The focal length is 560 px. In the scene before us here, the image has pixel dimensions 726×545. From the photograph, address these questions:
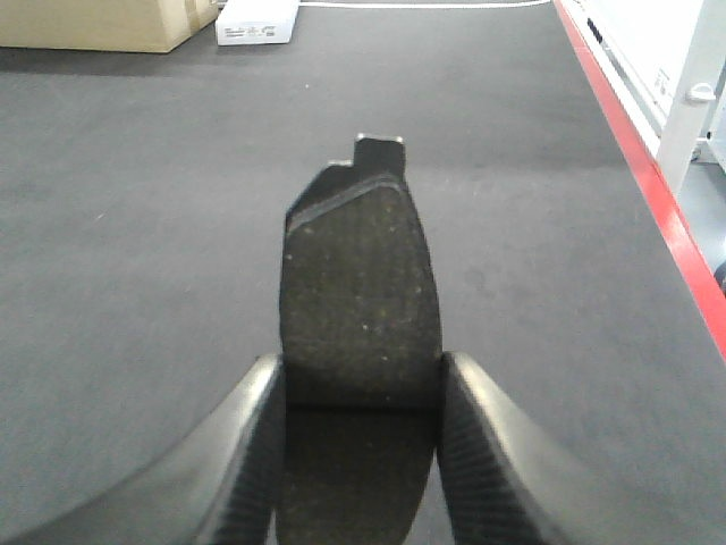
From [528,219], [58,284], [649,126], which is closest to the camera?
[58,284]

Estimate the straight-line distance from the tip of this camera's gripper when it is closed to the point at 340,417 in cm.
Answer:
1.4

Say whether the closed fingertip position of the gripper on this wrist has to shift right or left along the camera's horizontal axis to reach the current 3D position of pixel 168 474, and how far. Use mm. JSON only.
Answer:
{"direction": "left", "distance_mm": 26}

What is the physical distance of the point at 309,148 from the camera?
0.749 metres

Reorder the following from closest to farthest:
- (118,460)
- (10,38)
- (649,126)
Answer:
(118,460) < (649,126) < (10,38)

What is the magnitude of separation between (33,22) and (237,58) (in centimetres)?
40.4

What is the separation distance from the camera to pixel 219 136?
0.784 m

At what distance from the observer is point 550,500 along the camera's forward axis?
68 mm

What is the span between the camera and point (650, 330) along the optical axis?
0.467 m

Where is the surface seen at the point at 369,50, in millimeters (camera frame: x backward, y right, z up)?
(-1051, 11, 381)

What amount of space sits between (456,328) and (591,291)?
13.3cm

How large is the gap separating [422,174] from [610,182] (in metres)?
0.216

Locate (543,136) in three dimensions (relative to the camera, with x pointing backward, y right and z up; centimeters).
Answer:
(-75.4, 24.0, 15.8)

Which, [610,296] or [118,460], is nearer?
[118,460]

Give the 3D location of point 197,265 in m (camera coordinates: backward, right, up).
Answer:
(-0.558, -0.164, -0.010)

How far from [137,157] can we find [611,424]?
63.3cm

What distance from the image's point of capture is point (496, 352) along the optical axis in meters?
0.454

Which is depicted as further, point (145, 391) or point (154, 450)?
point (145, 391)

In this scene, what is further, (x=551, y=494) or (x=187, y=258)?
(x=187, y=258)

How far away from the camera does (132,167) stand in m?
0.720

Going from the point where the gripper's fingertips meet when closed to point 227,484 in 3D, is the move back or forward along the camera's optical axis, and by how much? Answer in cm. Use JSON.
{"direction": "back", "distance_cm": 4.9}

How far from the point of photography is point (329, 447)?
132 mm

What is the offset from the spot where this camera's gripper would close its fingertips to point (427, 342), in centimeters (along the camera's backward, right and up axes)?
(-1.2, 1.5, 0.9)

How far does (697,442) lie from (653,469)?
4.1cm

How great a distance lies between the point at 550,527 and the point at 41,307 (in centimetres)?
55.2

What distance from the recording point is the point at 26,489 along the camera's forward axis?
0.376 m

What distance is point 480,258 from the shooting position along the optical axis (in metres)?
0.552
